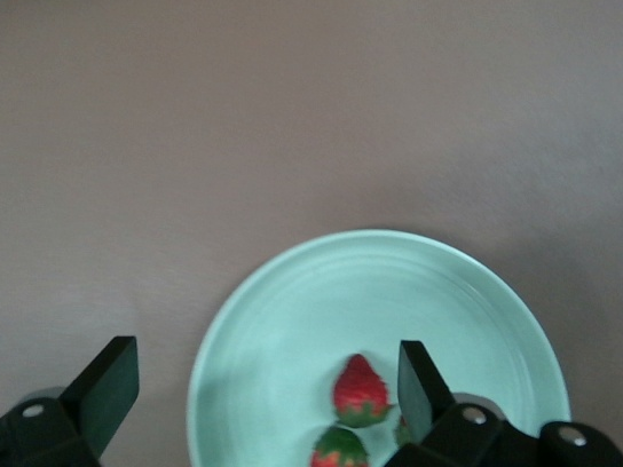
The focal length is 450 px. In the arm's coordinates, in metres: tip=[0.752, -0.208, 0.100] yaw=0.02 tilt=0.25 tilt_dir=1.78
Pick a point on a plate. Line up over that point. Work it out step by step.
Plate: pixel (271, 319)
Spot straight below the gripper: (288, 328)
Offset right in the image ≈ -0.009 m
Offset up in the image ≈ 0.005 m
Image right, in the arm's axes = (cos(yaw), sin(yaw)) = (cos(0.02), sin(0.02)) = (1.000, 0.020)
Image up, in the arm's axes = (-sin(yaw), cos(yaw)) = (-0.020, 1.000)
Move = offset right * image right + offset up * image up = -0.009 * (1.000, 0.020) + 0.005 * (-0.020, 1.000) = (-0.009, 0.005) m
Target = tip + move = (0.752, -0.208) + (-0.009, 0.005) = (0.743, -0.203) m
Length of the move = sqrt((-0.009)^2 + 0.005^2) = 0.010 m
Lined up before the move (within 0.02 m)? 0.010 < 0.02, so yes
